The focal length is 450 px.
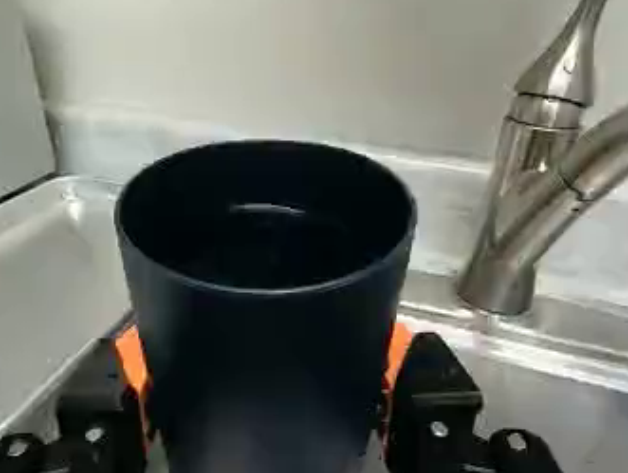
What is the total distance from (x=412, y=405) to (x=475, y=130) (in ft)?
1.171

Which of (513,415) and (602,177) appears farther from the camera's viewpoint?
(513,415)

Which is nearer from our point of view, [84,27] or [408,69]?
[408,69]

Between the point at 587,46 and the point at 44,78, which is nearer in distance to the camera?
the point at 587,46

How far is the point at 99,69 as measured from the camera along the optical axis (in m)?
0.503

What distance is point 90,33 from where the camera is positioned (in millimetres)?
485

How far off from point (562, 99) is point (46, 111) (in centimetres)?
53.2

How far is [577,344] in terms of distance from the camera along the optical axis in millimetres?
358

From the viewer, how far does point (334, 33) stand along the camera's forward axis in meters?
0.424

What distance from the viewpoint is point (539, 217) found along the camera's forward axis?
298 millimetres

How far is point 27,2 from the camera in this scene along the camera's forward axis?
19.19 inches

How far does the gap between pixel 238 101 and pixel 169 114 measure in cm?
8.9

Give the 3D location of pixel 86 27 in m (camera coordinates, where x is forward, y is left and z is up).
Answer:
(0.483, 0.256, 0.235)

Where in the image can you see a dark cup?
(266, 405)

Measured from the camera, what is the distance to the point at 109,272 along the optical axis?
398 mm

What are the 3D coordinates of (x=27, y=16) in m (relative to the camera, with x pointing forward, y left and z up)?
(0.495, 0.336, 0.259)

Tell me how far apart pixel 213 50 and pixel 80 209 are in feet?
0.771

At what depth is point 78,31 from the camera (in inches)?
19.20
